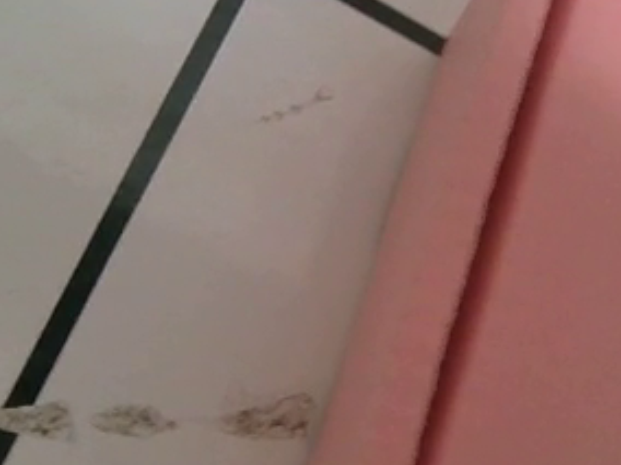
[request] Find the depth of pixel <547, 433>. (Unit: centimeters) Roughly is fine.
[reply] 10 cm.
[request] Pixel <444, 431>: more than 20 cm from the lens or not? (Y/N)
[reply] N.
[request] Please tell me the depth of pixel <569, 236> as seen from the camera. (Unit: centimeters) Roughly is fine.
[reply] 11 cm.
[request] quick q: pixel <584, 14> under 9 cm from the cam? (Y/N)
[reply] N.
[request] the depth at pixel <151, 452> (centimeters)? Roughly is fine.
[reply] 13 cm.
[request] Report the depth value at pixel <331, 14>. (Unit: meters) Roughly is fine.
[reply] 0.15 m.
